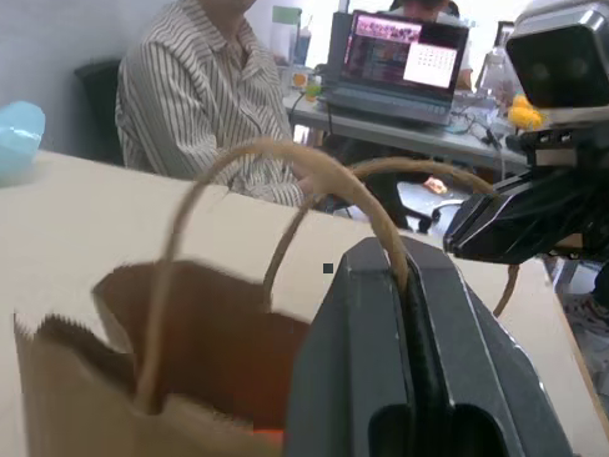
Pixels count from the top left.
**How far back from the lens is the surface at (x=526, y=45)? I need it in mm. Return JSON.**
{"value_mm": 206}

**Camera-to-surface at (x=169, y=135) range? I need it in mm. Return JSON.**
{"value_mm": 1025}

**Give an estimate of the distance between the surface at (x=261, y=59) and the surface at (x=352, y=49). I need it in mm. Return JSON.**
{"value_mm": 377}

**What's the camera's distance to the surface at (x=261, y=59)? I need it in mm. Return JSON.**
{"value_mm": 1083}

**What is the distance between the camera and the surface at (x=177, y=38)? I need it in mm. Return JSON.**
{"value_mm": 978}

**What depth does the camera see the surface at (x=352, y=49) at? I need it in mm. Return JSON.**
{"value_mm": 1355}

